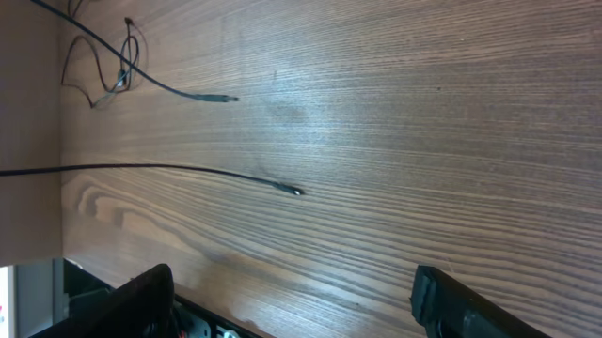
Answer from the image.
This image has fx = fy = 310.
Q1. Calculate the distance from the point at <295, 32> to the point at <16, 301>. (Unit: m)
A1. 2.328

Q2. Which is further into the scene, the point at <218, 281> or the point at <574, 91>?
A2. point at <218, 281>

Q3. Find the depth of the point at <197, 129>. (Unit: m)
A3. 0.484

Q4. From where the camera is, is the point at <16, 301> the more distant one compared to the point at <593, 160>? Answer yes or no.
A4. Yes

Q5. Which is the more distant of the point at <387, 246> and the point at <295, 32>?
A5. point at <295, 32>

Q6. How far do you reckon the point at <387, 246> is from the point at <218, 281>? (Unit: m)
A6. 0.278

